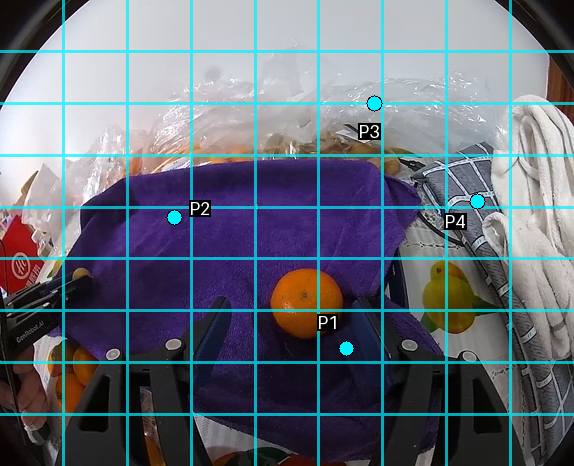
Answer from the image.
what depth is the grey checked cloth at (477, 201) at 0.15 metres
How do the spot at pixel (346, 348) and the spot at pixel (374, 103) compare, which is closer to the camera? The spot at pixel (346, 348)
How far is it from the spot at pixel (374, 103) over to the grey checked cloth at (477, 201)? 0.13 metres
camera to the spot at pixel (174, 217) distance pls 0.22 metres
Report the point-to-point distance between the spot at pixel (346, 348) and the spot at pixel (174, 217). 0.21 metres
